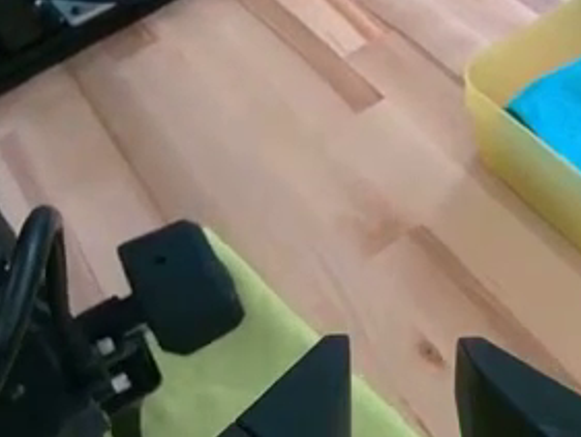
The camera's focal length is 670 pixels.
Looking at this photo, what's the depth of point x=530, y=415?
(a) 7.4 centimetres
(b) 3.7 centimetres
(a) 7.4 centimetres
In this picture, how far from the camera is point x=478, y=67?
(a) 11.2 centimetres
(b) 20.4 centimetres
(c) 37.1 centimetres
(c) 37.1 centimetres
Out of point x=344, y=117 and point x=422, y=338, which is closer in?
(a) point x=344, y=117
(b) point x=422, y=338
(b) point x=422, y=338
